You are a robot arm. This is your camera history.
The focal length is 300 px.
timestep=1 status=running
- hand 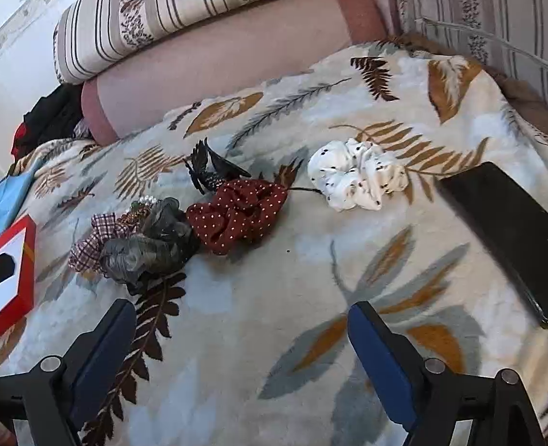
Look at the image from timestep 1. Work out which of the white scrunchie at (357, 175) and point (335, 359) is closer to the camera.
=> point (335, 359)
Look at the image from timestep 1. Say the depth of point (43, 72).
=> 74 cm
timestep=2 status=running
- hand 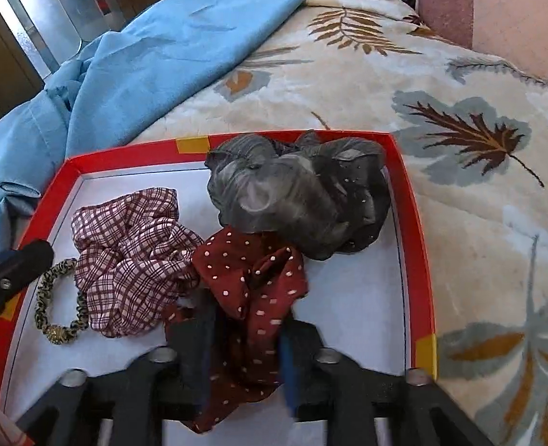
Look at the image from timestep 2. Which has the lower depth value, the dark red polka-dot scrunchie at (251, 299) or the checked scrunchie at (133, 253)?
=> the dark red polka-dot scrunchie
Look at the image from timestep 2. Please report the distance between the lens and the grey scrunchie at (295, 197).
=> 10 cm
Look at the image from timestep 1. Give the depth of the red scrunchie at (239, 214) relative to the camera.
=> 24 cm
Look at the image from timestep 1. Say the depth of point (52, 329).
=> 25 cm
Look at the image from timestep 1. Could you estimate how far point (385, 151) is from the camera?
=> 30 cm
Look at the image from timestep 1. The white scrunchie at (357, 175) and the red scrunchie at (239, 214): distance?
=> 10 cm
